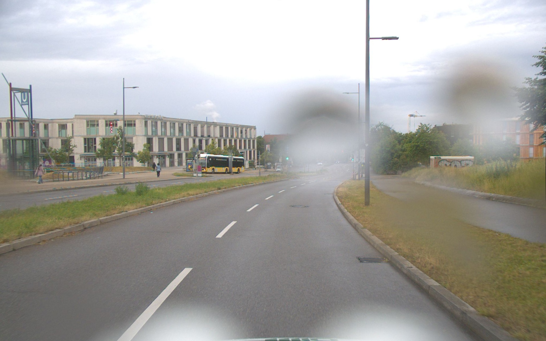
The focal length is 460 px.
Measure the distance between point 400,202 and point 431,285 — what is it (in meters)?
12.3

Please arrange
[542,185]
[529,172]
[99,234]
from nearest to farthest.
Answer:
[99,234] → [542,185] → [529,172]

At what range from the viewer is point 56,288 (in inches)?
228

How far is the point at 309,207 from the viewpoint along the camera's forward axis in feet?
61.1

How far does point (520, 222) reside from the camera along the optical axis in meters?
11.5

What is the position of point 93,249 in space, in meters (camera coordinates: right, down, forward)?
(-3.37, 1.43, 8.43)

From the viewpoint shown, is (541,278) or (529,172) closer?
(541,278)

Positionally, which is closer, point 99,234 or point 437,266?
point 437,266

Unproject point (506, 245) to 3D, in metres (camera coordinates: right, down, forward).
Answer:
(4.09, 1.33, 8.20)

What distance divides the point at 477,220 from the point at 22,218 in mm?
11752

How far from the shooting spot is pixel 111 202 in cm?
1610

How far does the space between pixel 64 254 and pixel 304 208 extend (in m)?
11.4

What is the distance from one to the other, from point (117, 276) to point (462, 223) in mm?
8479

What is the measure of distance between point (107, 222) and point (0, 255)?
4.43 metres

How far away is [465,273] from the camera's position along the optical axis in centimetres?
628

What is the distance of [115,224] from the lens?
11993 mm

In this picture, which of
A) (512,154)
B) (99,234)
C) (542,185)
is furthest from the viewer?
(512,154)

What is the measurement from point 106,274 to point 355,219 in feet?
26.3

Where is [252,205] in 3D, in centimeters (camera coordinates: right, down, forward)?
(-102, 148, 1879)

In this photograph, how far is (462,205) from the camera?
16367 mm

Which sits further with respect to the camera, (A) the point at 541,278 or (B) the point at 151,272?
(B) the point at 151,272

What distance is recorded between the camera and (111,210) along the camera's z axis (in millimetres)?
13821

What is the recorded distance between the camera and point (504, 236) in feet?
29.6
